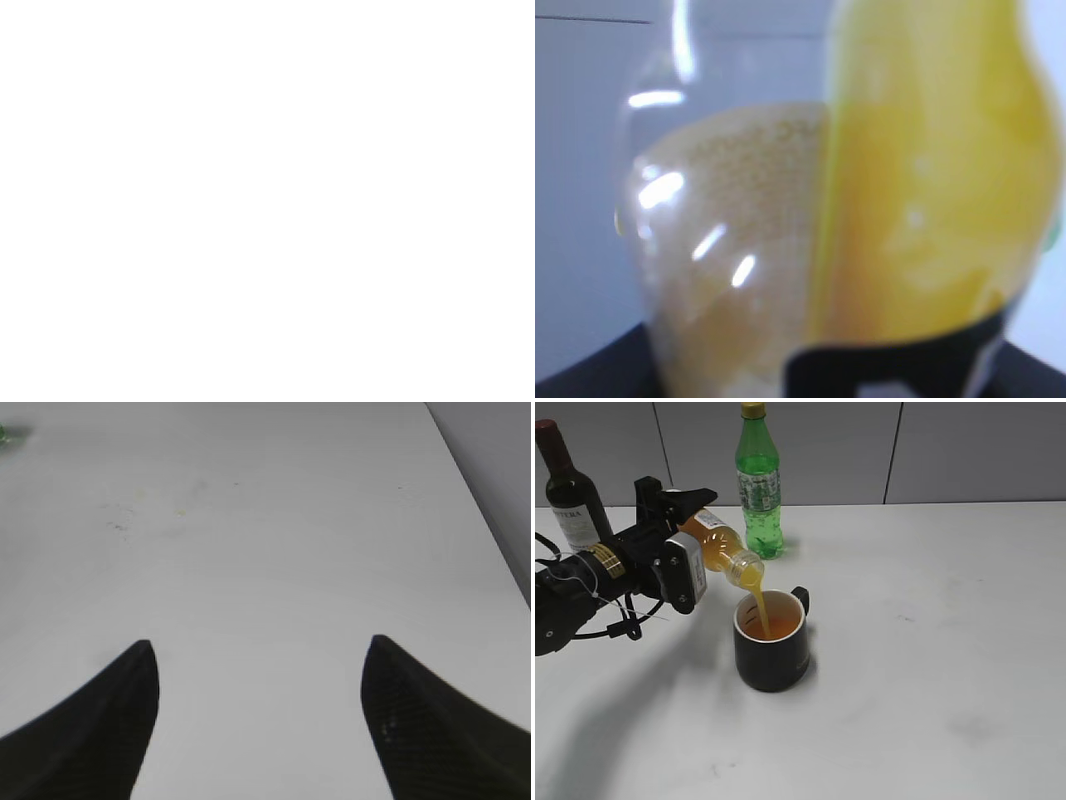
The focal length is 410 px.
[request] what depth is the spot at pixel [1031, 365] at
Use a full sentence.
[reply] The spot at pixel [1031, 365] has a depth from the camera of 71 mm.
[request] Could you tell me how far apart the spot at pixel [649, 364] and the spot at pixel [536, 17] really are? Use a full sentence.
[reply] The spot at pixel [536, 17] lies at a distance from the spot at pixel [649, 364] of about 296 mm.
[request] What's the z-distance of the spot at pixel [600, 381] from the camera? Use a full sentence.
[reply] The distance from the camera to the spot at pixel [600, 381] is 65 mm.
